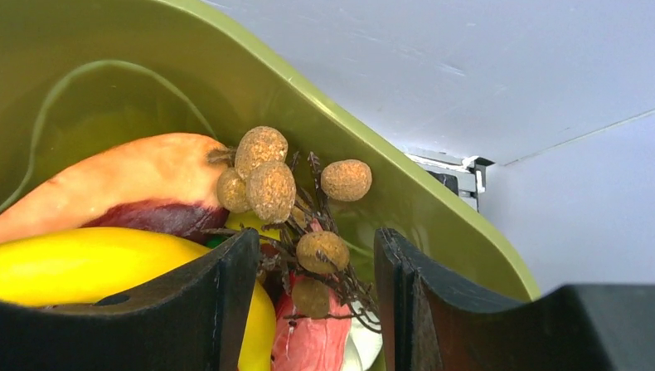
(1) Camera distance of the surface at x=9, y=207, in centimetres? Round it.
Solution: around 17 cm
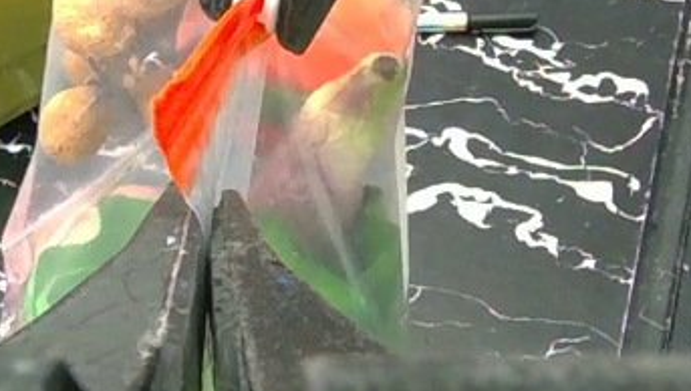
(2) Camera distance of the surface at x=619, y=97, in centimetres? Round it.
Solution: around 51 cm
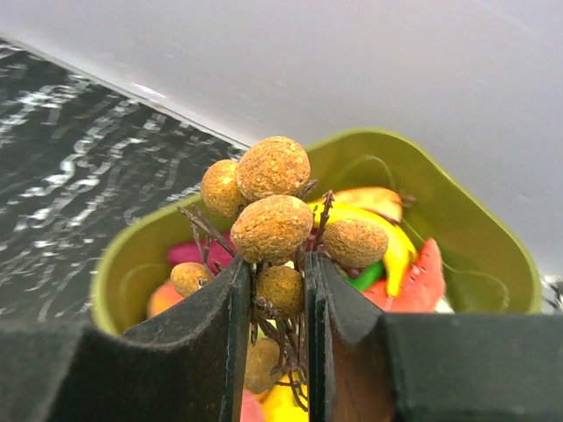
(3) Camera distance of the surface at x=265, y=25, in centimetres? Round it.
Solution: around 49 cm
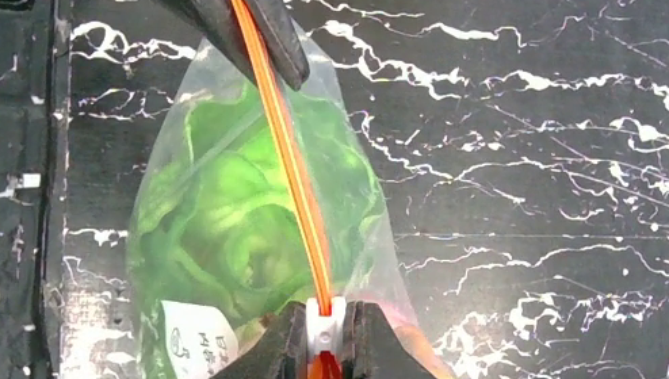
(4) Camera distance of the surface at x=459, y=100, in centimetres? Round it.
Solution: around 46 cm
